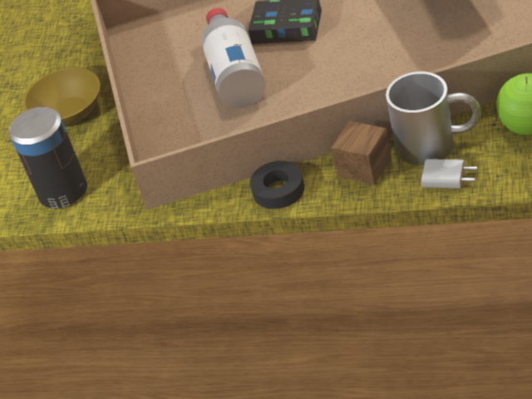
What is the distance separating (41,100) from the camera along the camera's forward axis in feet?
5.998

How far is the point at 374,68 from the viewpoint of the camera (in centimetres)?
175.6

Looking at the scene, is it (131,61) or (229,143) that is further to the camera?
(131,61)

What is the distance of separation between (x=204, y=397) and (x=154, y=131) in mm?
840

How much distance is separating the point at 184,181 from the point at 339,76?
27.2 cm

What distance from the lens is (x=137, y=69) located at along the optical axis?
6.087ft

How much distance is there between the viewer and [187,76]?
182.1 centimetres

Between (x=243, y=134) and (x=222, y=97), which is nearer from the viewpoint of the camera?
(x=243, y=134)

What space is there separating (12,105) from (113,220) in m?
0.306

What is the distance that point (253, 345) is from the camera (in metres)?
2.522

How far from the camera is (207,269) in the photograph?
2.684m

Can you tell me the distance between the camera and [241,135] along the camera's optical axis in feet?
5.283

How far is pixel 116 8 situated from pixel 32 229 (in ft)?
1.333

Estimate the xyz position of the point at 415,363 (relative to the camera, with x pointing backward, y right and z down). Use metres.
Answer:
(-2.418, 0.272, 0.299)

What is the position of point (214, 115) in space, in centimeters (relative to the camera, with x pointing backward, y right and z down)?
(-175.3, -6.9, -11.0)

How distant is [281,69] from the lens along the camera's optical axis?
179.3 cm

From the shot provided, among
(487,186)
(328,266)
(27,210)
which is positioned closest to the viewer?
(487,186)
